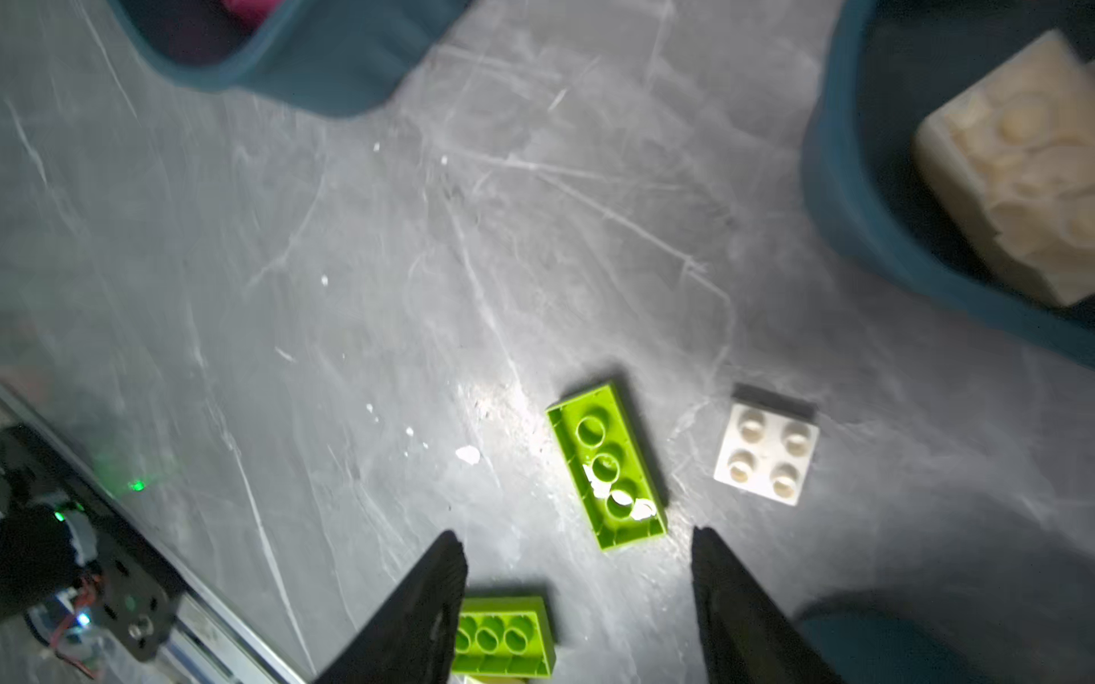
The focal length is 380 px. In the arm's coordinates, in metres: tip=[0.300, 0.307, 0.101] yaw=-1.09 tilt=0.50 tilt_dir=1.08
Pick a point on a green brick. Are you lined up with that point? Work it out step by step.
Green brick: at (605, 465)
Where the gripper would land: (618, 441)
Gap right in the image ~ -0.006 m
Gap up in the image ~ -0.011 m
Image right, in the arm's axes = (cos(yaw), sin(yaw)) = (cos(-1.09), sin(-1.09)) = (0.462, -0.887)
Image up, in the arm's axes = (-sin(yaw), cos(yaw)) = (0.887, 0.462)
Move = gap right * image right + gap up * image up = -0.006 * (0.462, -0.887) + (-0.011) * (0.887, 0.462) = (-0.013, 0.000) m
New position = tip + move = (0.300, 0.307) + (-0.013, 0.000) = (0.287, 0.307) m
Length of the move = sqrt((-0.013)**2 + 0.000**2) = 0.013 m
Lined up (within 0.02 m)? 0.013 < 0.02, so yes
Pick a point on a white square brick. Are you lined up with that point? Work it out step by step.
White square brick: at (766, 454)
Where the gripper would land: (618, 441)
Gap right in the image ~ 0.058 m
Gap up in the image ~ 0.001 m
Image right, in the arm's axes = (cos(yaw), sin(yaw)) = (cos(-1.09), sin(-1.09)) = (0.462, -0.887)
Image up, in the arm's axes = (-sin(yaw), cos(yaw)) = (0.887, 0.462)
Move = gap right * image right + gap up * image up = 0.058 * (0.462, -0.887) + 0.001 * (0.887, 0.462) = (0.028, -0.051) m
New position = tip + move = (0.300, 0.307) + (0.028, -0.051) = (0.328, 0.256) m
Length of the move = sqrt(0.028**2 + (-0.051)**2) = 0.058 m
Lined up (within 0.02 m)? 0.058 >= 0.02, so no
